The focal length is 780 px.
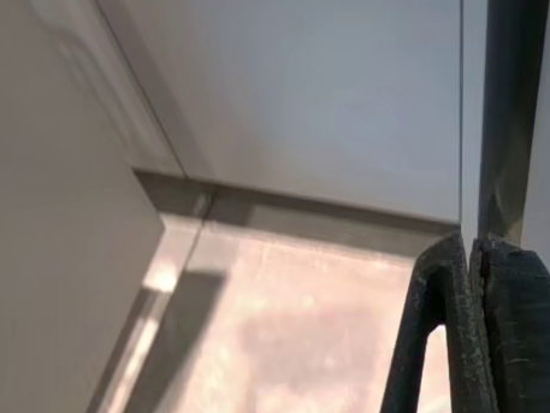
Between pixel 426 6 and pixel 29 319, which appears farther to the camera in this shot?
pixel 29 319

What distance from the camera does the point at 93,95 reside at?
2.745 ft

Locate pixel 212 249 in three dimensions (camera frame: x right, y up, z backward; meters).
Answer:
(-0.071, -0.051, -0.962)

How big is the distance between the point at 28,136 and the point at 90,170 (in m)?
0.095

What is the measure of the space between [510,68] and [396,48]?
95 millimetres

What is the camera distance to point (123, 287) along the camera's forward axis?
821 millimetres

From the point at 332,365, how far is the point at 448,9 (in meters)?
0.426

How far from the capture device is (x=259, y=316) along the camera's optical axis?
904mm

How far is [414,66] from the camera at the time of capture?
647 mm

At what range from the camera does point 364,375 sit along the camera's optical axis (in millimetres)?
843

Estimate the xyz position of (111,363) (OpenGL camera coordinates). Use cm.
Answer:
(-18.2, -17.8, -91.2)

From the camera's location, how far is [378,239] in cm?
92.1

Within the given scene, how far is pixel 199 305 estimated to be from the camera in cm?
92.5

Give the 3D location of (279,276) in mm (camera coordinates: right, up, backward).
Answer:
(9, -81, -925)

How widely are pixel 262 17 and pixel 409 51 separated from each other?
0.124 metres

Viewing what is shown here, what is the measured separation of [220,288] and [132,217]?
0.158m

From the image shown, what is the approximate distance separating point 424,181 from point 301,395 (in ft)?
0.892

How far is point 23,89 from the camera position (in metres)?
0.646

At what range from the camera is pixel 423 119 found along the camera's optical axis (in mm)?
697

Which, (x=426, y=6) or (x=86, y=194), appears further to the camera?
(x=86, y=194)
